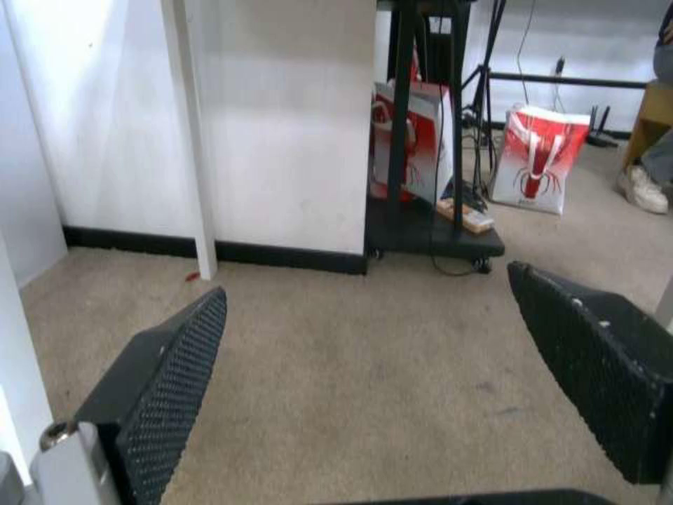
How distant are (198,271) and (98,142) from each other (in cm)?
36.9

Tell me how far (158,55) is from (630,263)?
1.530 meters

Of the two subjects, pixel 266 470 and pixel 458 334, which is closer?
pixel 266 470

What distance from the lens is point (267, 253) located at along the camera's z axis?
3.245ft

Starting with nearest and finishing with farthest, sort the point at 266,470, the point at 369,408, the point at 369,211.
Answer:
the point at 266,470 → the point at 369,408 → the point at 369,211

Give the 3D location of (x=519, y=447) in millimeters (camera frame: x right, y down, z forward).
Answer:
(316, 248, 599)

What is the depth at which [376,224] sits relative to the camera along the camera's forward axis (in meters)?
1.062

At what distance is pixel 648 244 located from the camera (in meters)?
1.291

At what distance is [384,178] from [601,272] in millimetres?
737

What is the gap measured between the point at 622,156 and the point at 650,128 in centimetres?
77.5

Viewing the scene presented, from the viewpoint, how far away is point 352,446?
0.583 meters

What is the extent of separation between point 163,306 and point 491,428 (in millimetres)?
763

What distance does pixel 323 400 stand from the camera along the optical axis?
0.656m

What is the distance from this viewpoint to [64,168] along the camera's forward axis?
0.938 metres

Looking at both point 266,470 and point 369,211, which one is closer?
point 266,470

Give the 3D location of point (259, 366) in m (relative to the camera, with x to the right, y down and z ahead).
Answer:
(-0.166, 0.168, 0.710)

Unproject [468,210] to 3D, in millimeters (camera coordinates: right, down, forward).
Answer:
(433, -123, 1142)

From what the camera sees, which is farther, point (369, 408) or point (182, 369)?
point (369, 408)

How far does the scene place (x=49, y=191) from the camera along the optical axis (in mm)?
915

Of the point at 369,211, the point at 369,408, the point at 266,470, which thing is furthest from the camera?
the point at 369,211

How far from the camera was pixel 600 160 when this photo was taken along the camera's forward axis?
223.4 centimetres

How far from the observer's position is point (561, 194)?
4.633ft

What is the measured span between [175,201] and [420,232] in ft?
2.370
